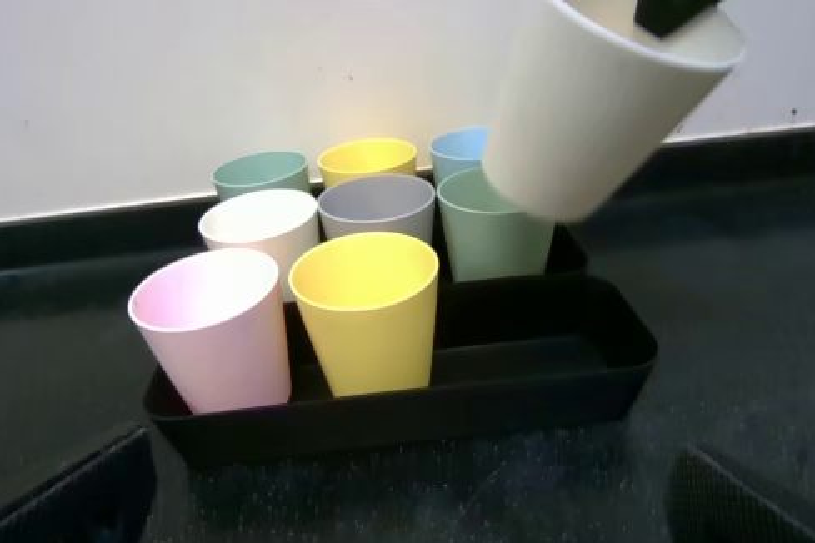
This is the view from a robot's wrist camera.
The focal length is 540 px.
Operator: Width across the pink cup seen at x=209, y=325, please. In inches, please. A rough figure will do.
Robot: Approx. 3 in.
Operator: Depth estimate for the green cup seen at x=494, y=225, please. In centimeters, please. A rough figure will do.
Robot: Approx. 32 cm.
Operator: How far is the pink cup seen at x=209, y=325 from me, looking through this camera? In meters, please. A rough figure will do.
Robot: Approx. 0.25 m.
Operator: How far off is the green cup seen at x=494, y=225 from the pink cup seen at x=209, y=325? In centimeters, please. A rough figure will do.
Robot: Approx. 17 cm.
